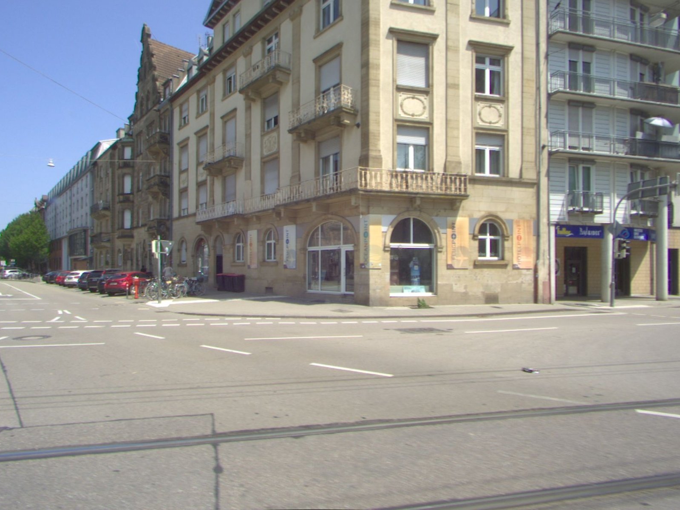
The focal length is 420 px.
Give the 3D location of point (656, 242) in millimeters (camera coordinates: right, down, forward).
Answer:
(19354, -705, 26945)

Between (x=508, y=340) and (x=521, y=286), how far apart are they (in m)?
11.1

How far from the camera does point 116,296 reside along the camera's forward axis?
78.8 ft

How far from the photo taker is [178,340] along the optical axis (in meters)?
9.12

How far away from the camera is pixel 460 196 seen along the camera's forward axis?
18.6 metres

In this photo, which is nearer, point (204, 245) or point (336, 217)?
point (336, 217)

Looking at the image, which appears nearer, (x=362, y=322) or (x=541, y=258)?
(x=362, y=322)

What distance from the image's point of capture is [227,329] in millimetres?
11177

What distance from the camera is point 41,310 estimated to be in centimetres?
1590

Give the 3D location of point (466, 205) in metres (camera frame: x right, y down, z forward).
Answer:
(5.66, -2.14, 19.30)

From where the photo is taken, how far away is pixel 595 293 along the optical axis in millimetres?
26784

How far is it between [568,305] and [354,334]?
14333 mm

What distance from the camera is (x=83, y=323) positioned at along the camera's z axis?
39.2 feet

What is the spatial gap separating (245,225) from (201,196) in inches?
317

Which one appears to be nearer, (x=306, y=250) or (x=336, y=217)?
(x=336, y=217)

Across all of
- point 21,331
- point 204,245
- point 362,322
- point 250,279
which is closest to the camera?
point 21,331

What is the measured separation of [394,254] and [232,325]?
11671 mm

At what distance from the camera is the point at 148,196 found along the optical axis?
39.7m

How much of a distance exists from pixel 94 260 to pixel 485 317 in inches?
2262

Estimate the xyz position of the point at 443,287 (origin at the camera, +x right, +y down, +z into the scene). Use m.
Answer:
(4.53, 1.38, 18.84)

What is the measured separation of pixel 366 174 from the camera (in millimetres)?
17439

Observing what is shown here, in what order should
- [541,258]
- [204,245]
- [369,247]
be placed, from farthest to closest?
[204,245] > [541,258] > [369,247]

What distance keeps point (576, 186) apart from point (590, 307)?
5.98 m
